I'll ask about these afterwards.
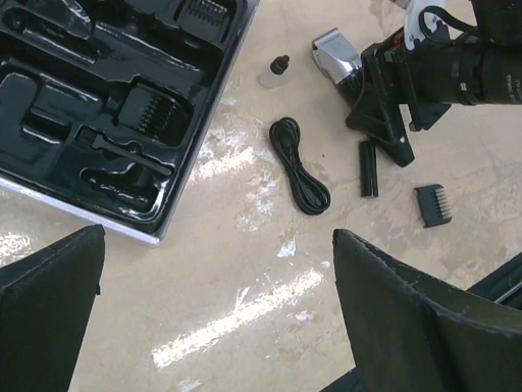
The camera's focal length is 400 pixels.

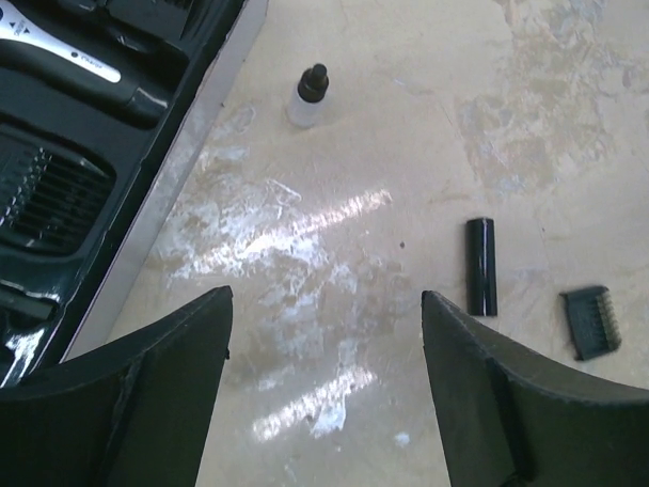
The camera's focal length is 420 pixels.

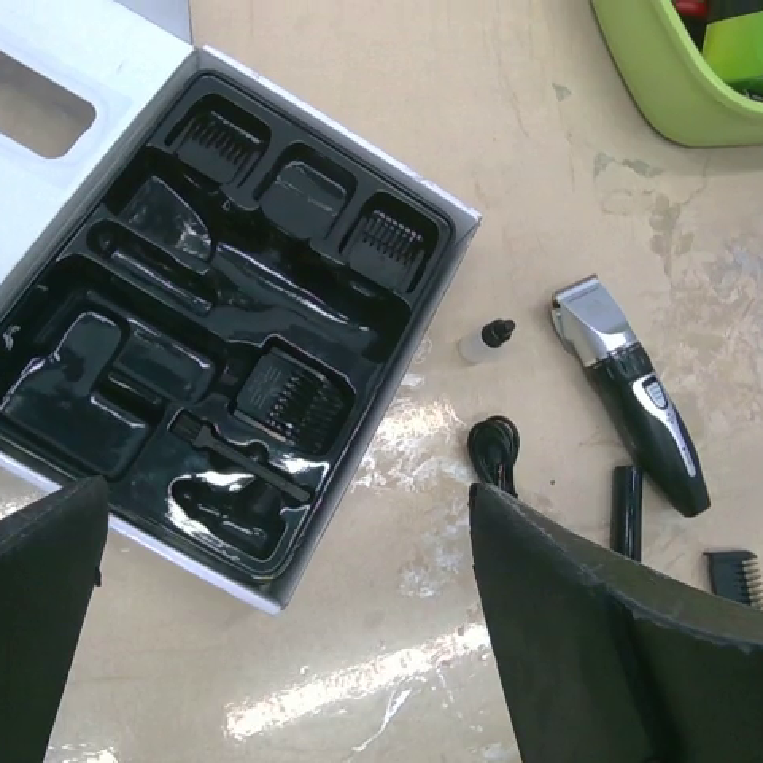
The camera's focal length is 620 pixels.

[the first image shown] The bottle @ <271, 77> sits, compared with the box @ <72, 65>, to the right in the photo.
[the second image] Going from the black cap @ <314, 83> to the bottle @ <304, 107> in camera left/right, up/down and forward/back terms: 1 centimeter left, 1 centimeter down and 2 centimeters forward.
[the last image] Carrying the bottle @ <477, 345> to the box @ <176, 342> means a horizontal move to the left in the frame.
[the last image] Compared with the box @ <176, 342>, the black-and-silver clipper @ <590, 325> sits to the right in the photo.
